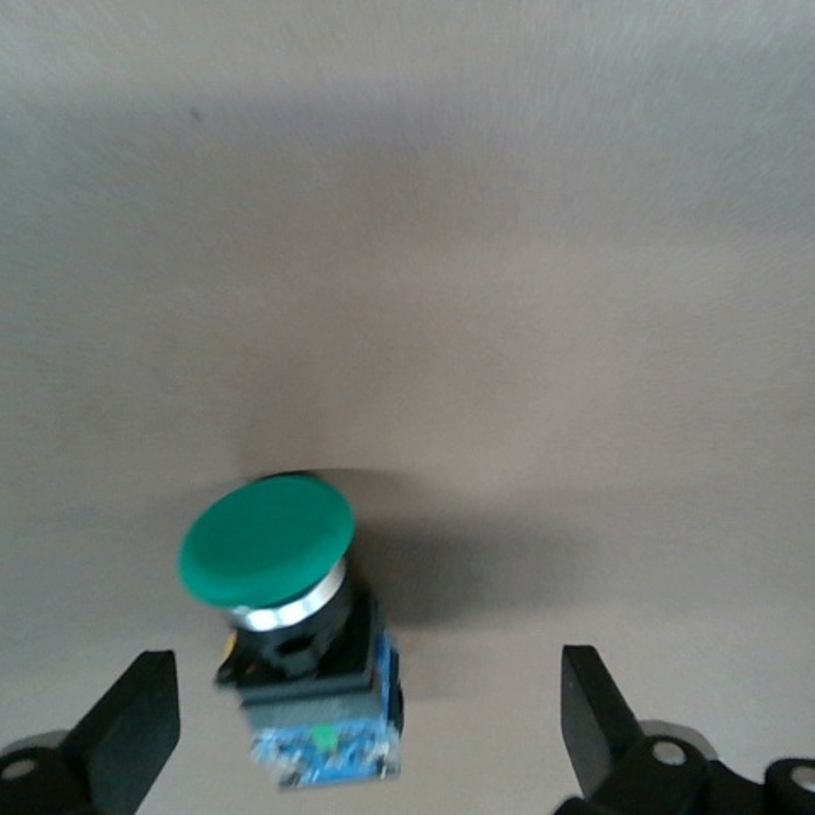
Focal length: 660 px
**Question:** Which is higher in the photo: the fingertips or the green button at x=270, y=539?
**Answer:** The green button at x=270, y=539 is higher in the photo.

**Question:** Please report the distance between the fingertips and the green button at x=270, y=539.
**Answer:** Around 5 centimetres, I'd say.

